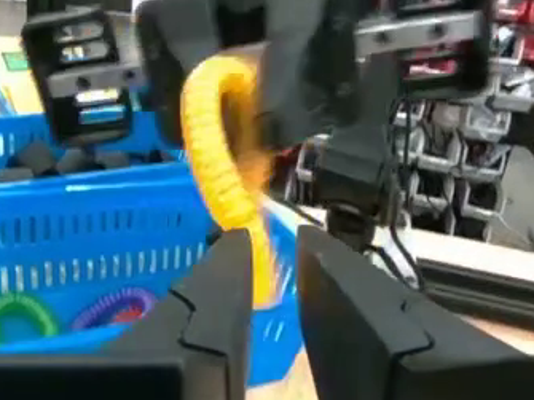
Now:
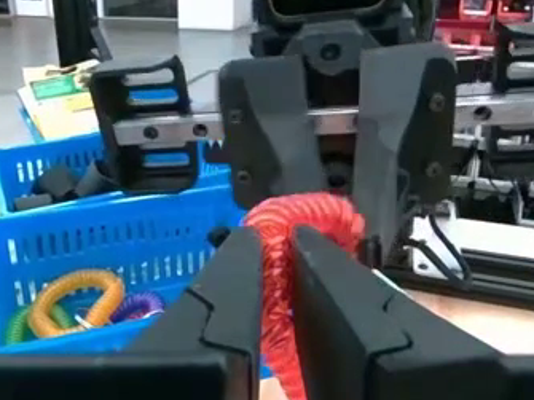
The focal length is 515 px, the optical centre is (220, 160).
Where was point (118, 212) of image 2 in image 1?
[102, 199]
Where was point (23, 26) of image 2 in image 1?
out of view
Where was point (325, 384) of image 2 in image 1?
on the gripper
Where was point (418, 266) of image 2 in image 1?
hidden
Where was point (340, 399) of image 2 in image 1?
on the gripper
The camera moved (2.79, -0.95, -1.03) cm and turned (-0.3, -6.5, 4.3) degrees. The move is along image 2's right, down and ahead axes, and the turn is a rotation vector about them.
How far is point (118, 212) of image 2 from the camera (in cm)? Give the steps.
Same point in image 1: (102, 199)
Lens distortion: small
With the camera's turn undone = (102, 199) rotated by (0.3, 6.5, -4.3) degrees = (165, 202)
Disparity in x = 165 - 118 = 47 px
Pixels from centre = 165 - 220 = -55 px
Depth = (focal length * move right - pixels from centre * move ahead) / disparity = (515 * 2.79 - (-55) * (-1.03)) / 47 = (1436.85 - 56.65) / 47 = 1380.2 / 47 = 29.4 cm
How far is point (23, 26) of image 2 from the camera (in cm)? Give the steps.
Same point in image 1: out of view, so can't triangulate
Estimated depth ~ 585.0 cm
